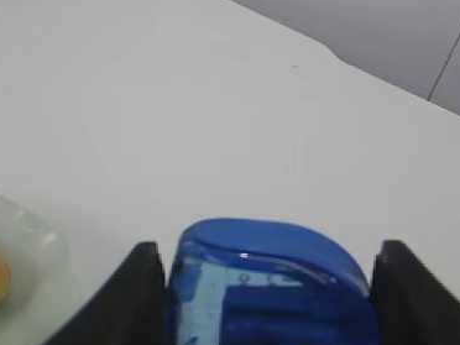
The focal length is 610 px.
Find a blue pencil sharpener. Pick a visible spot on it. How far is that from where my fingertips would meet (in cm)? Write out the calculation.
Where the fingertips would meet: pixel (265, 258), depth ≈ 12.1 cm
Blue pencil sharpener: pixel (273, 333), depth ≈ 10.1 cm
Ahead = object depth − fingertip depth = 10.1 − 12.1 = -2.0 cm
Right of the fingertips ≈ 0.2 cm
Down from the fingertips ≈ 0.8 cm
Straight-line distance = √(ahead² + right² + down²) = √((-2.0)² + 0.2² + 0.8²) = 2.2 cm
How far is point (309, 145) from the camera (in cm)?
74.2
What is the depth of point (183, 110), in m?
0.739
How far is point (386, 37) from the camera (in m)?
0.995
